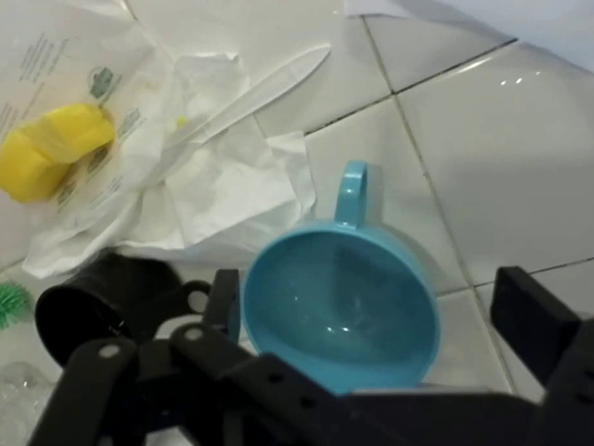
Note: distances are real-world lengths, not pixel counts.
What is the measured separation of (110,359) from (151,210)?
0.20 meters

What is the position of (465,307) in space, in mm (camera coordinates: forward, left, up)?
(263, -92, -46)

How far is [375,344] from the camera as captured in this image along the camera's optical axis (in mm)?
262

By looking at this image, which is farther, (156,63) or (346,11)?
(156,63)

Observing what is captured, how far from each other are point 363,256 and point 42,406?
1.088ft

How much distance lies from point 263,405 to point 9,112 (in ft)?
0.92

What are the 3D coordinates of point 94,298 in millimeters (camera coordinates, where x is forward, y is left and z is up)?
(324, 141, -53)

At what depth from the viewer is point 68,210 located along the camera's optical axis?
30.4cm

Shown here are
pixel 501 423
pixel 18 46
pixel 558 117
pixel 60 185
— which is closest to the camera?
pixel 501 423

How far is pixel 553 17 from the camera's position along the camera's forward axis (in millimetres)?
189

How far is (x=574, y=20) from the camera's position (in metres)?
0.19

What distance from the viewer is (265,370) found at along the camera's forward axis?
0.306 ft

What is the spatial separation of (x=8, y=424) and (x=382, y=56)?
1.294ft

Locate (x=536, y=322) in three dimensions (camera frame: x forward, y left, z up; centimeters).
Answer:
(13.6, -6.8, -2.8)

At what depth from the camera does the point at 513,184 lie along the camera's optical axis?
0.757 ft

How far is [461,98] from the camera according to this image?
22.3 cm

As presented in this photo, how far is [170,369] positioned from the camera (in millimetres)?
110

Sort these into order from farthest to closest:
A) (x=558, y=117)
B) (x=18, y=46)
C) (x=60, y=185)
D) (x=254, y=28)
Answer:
(x=60, y=185) → (x=18, y=46) → (x=254, y=28) → (x=558, y=117)

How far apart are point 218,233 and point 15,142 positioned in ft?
0.45

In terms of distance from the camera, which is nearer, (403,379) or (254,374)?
(254,374)

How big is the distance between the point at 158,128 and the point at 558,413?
230 millimetres

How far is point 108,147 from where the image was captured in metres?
0.29

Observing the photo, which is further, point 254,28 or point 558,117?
point 254,28
